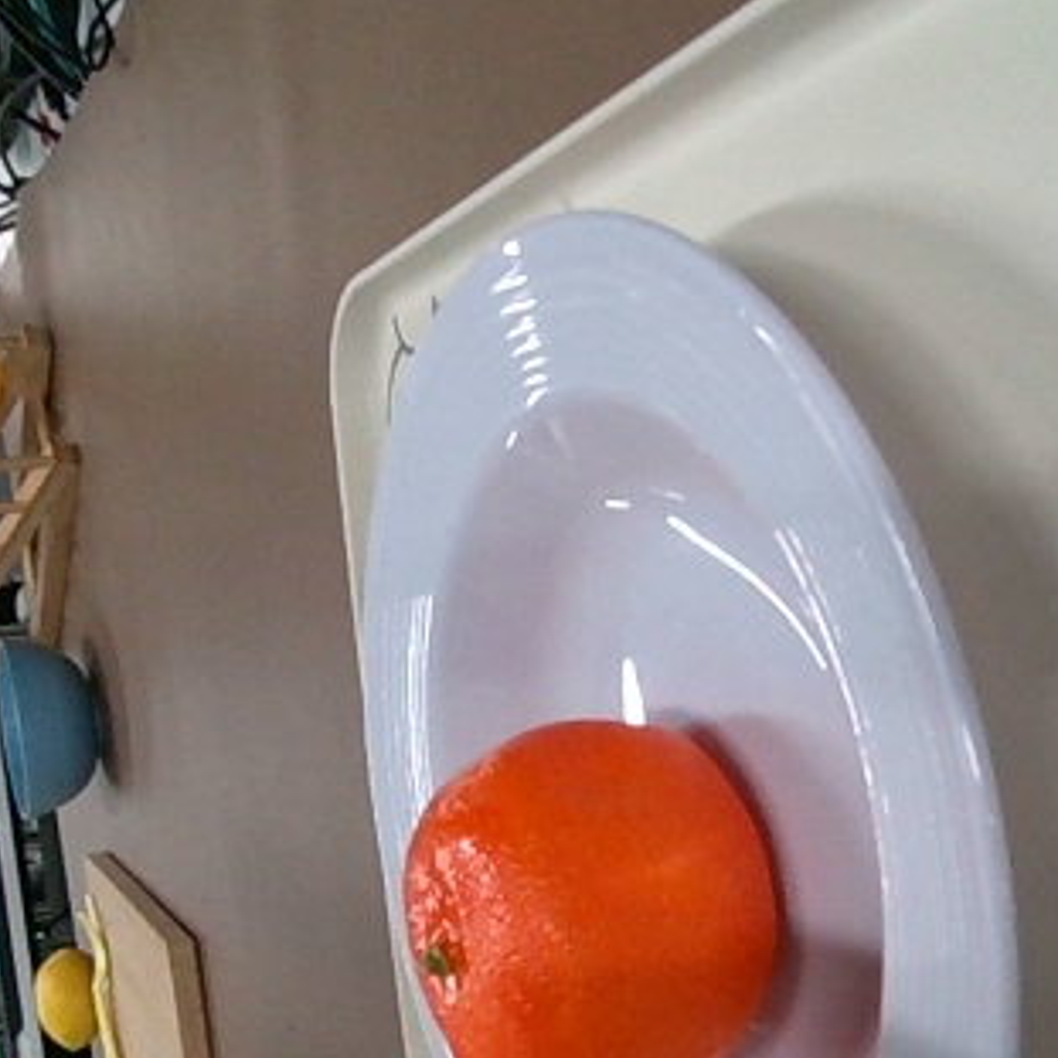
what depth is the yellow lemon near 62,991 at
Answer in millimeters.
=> 1068 mm
